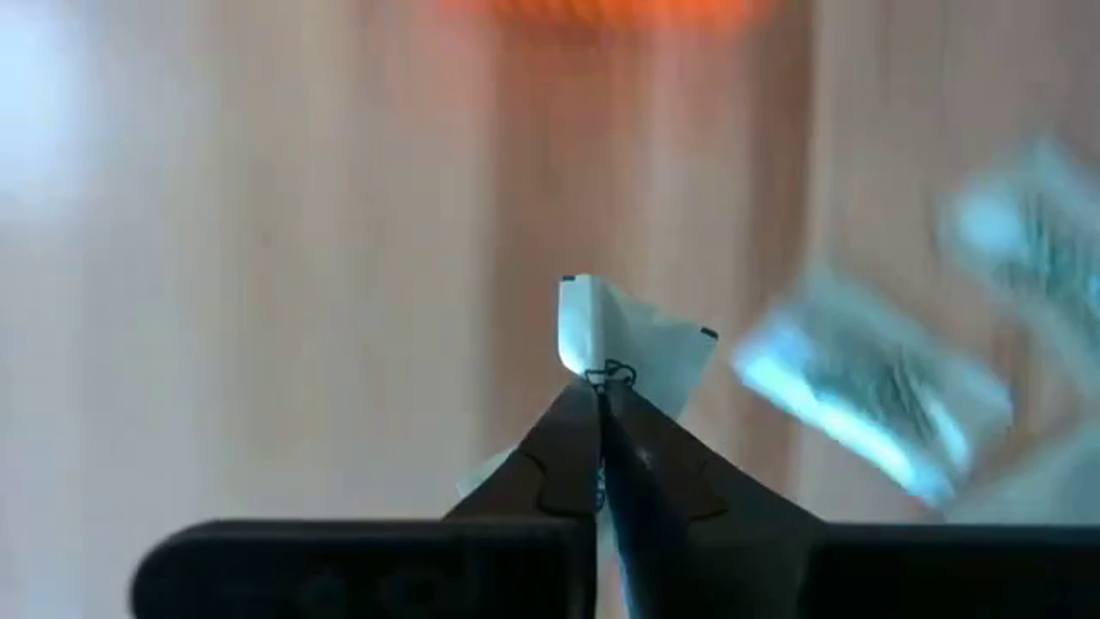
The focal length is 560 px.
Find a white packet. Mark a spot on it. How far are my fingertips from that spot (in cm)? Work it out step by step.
Where the fingertips would meet: at (605, 413), depth ≈ 11.0 cm
White packet: at (843, 360), depth ≈ 14.6 cm
Ahead = object depth − fingertip depth = 14.6 − 11.0 = 3.6 cm
Right of the fingertips ≈ 6.6 cm
Down from the fingertips ≈ -0.7 cm
Straight-line distance = √(ahead² + right² + down²) = √(3.6² + 6.6² + (-0.7)²) = 7.6 cm
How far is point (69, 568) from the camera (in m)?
0.176
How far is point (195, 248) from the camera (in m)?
0.168
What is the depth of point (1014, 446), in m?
0.143
